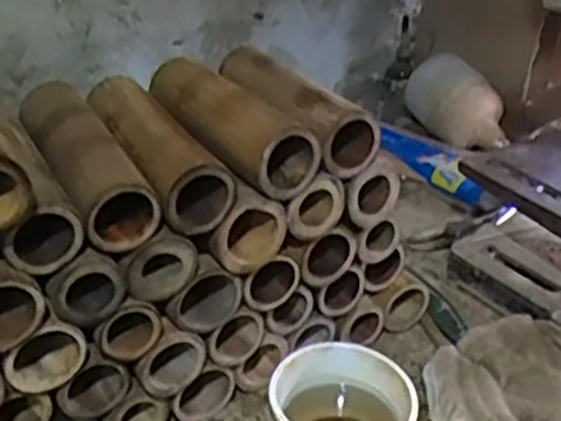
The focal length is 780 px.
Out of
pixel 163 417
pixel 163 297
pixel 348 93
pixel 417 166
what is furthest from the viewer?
pixel 348 93

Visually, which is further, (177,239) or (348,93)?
(348,93)

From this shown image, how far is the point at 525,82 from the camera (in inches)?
38.09

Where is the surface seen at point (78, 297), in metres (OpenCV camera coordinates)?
(-0.133, 0.057, 0.517)

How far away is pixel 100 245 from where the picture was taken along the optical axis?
502 mm

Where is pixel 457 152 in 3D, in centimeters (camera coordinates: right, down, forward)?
(22.4, -7.4, 98.3)

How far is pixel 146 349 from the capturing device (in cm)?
56.1

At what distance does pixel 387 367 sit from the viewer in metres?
0.526

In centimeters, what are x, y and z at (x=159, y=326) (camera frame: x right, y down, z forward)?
(-8.6, 8.3, 55.7)

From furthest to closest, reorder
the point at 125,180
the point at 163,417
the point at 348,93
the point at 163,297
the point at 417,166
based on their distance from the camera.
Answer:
the point at 348,93, the point at 417,166, the point at 163,417, the point at 163,297, the point at 125,180

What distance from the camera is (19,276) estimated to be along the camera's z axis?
0.476 metres

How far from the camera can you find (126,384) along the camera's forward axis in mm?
575

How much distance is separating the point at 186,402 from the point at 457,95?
552mm

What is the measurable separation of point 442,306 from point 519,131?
14.42 inches

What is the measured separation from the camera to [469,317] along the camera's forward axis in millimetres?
762

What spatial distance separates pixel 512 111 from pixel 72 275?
69.1 cm

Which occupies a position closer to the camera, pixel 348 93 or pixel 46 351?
pixel 46 351

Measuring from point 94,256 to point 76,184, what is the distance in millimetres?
48

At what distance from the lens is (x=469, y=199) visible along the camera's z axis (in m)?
0.910

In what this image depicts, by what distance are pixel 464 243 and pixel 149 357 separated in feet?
1.181

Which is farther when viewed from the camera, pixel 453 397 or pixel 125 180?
pixel 453 397

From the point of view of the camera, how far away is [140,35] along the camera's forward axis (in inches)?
35.79

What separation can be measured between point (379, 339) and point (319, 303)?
3.64 inches
